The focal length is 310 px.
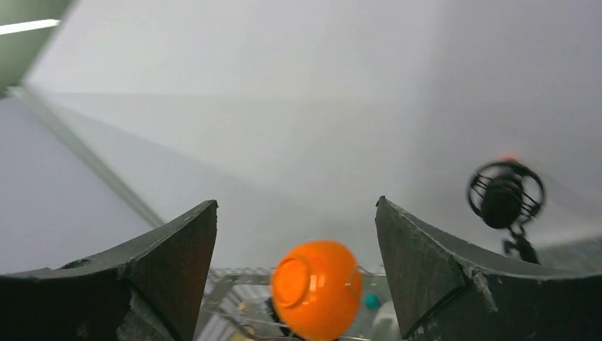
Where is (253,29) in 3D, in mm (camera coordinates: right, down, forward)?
(-90, -276, 594)

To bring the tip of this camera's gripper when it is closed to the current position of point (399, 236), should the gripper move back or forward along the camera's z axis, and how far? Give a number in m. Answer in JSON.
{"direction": "back", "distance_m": 0.036}

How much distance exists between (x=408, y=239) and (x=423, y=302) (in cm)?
2.0

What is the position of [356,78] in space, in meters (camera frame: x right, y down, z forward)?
(0.107, -0.177, 0.582)

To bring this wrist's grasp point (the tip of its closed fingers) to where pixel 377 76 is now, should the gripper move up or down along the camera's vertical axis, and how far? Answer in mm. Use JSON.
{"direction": "up", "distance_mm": 193}

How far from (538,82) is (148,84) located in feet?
2.621

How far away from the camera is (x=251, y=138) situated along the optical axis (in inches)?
28.60

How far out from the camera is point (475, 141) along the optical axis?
0.580 m

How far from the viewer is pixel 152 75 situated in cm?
72.3

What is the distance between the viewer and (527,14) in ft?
1.498

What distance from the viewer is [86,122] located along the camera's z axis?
0.873 meters

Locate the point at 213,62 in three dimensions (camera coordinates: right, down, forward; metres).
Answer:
(-0.185, -0.233, 0.657)

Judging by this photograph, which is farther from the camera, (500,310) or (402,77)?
(402,77)

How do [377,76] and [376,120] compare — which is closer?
[377,76]

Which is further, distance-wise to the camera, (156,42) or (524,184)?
(156,42)

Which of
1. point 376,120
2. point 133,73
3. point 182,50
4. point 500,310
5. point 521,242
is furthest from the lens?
point 133,73

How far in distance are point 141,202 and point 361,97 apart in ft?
2.774

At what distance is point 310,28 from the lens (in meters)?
0.560

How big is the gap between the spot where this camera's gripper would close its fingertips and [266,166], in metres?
0.611

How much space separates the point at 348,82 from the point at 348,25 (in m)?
0.101

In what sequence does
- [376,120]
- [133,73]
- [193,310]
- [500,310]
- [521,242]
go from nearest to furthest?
[500,310], [193,310], [521,242], [376,120], [133,73]

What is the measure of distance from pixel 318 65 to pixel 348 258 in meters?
0.385

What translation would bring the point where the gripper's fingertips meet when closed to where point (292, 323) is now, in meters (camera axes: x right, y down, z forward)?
(-0.006, 0.144, 0.173)

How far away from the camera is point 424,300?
0.091 meters

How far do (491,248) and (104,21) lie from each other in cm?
102.1

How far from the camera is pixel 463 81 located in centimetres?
53.0

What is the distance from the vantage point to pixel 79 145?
0.989 m
